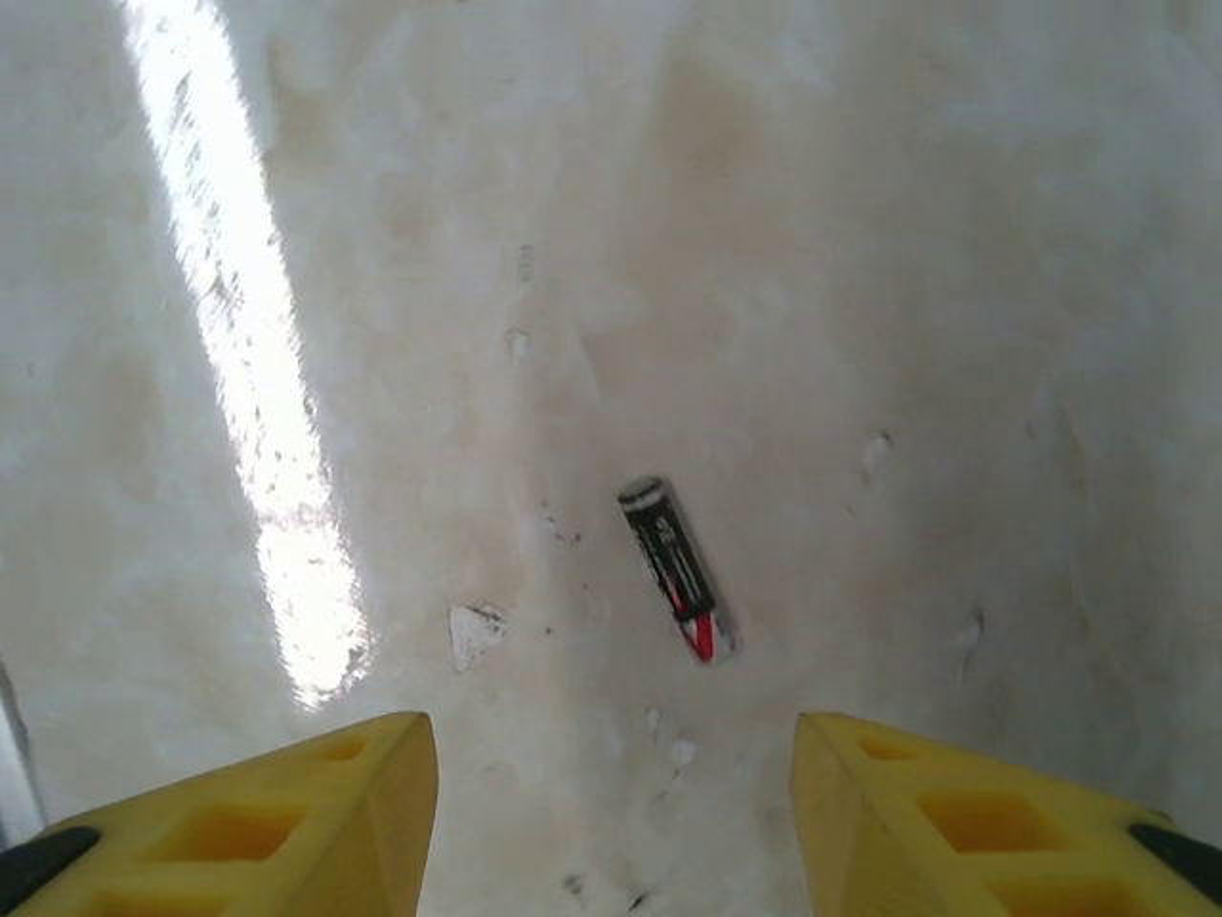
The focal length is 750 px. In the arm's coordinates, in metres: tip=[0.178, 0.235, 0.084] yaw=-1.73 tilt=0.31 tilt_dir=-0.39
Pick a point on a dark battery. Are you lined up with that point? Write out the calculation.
Dark battery: at (646, 501)
Where the gripper would land: (588, 576)
Gap right in the image ≈ 0.012 m
Gap up in the image ≈ 0.018 m
Image right, in the arm's axes = (cos(yaw), sin(yaw)) = (cos(-1.73), sin(-1.73)) = (-0.159, -0.987)
Image up, in the arm's axes = (-sin(yaw), cos(yaw)) = (0.987, -0.159)
Move = gap right · image right + gap up · image up = 0.012 · (-0.159, -0.987) + 0.018 · (0.987, -0.159) = (0.016, -0.015) m
New position = tip + move = (0.178, 0.235) + (0.016, -0.015) = (0.194, 0.220) m
Length of the move = √(0.016² + (-0.015)²) = 0.022 m
Lined up (within 0.02 m)? 0.022 ≥ 0.02, so no
